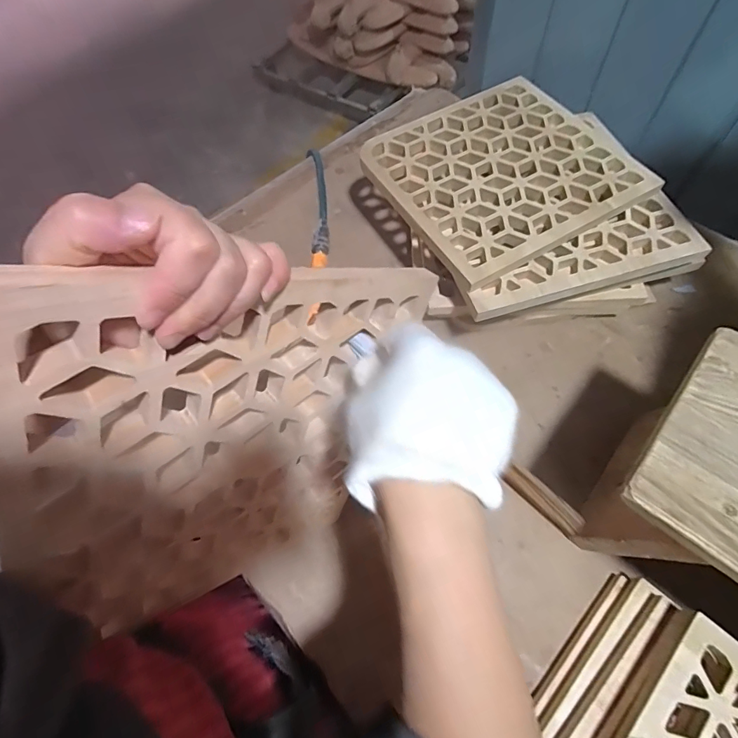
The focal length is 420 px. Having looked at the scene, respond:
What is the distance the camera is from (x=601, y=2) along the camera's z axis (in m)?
1.557

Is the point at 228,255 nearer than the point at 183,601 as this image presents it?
Yes

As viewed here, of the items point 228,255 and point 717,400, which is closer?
point 228,255

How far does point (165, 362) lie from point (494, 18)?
7.772 ft

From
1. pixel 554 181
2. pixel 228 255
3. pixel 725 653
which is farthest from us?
pixel 554 181

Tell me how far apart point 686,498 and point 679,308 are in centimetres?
42.9

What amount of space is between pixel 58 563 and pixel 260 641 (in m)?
0.228

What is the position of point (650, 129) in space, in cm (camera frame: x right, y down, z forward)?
(116.0, -98.7, 173.7)

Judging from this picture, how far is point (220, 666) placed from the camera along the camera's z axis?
0.339m

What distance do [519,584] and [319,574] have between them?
222mm

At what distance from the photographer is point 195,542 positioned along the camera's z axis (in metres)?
0.315

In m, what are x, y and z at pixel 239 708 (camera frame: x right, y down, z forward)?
(-0.098, 0.256, 0.318)

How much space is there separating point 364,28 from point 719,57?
168.6 cm

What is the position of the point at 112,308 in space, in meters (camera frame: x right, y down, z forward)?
(-0.109, -0.026, 0.179)

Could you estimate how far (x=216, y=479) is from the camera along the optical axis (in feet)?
0.981

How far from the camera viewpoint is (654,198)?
567 mm

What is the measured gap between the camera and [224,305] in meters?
0.201

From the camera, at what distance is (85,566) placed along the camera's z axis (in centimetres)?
26.2

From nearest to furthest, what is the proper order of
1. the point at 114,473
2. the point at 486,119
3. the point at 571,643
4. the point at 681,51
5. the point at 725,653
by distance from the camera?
the point at 114,473, the point at 725,653, the point at 571,643, the point at 486,119, the point at 681,51

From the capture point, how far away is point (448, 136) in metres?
0.627

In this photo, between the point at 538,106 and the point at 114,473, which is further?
the point at 538,106

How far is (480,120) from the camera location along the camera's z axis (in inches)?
25.04

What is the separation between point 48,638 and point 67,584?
79 mm
